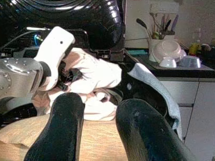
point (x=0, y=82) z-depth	0.262 m
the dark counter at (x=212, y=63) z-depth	0.991 m
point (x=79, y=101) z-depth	0.094 m
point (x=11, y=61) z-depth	0.294 m
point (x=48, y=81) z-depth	0.349 m
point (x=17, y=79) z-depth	0.283 m
